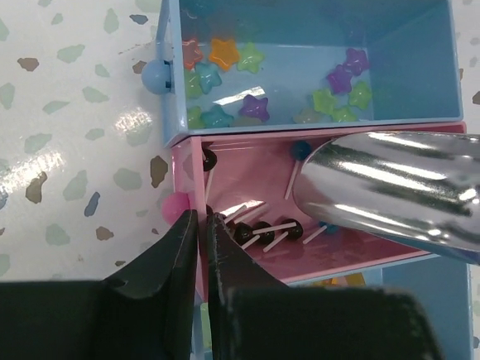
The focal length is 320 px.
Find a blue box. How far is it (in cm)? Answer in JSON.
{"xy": [302, 28], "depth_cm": 20.9}
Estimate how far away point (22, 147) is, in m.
0.192
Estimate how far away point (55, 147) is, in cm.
19.7
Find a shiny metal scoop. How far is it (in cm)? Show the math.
Pixel: (407, 185)
Endpoints: (385, 236), (391, 132)
Apparent size = sqrt((391 - 385)**2 + (236 - 132)**2) = 104 px
Real size ~ 5.4 cm
Depth = focal length * real size / apparent size = 320 * 5.4 / 104 = 16.6 cm
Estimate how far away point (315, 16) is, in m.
0.196
